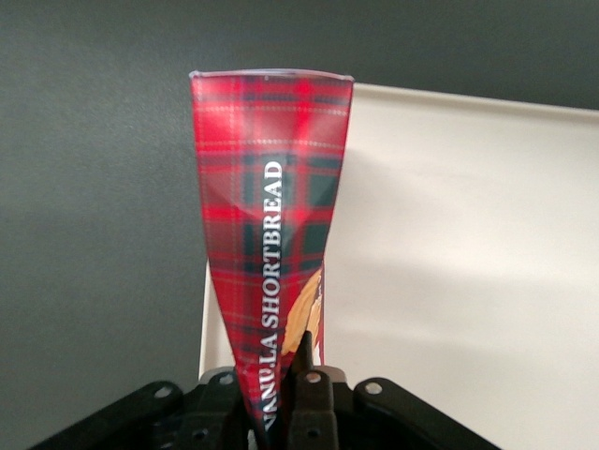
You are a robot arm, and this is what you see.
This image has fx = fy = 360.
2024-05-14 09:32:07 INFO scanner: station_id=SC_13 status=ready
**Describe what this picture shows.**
A black gripper holds a red tartan packet of vanilla shortbread in front of a pale tray-like container on a dark surface.

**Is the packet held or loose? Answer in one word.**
Held

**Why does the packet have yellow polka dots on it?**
It has a tartan pattern, not dots.

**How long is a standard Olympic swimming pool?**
A standard Olympic swimming pool is 50 metres long.

**How far from the camera would you say the box at (271, 216) is? Roughly is fine. Say it as you would aloud.**
Nine centimetres

**Let me know the depth of the point at (119, 188). Roughly is fine. Say it as you would aloud.**
Twenty-four centimetres

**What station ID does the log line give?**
SC_13

